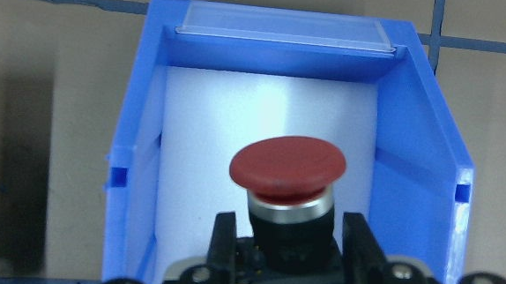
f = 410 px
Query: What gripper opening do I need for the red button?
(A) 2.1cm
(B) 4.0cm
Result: B
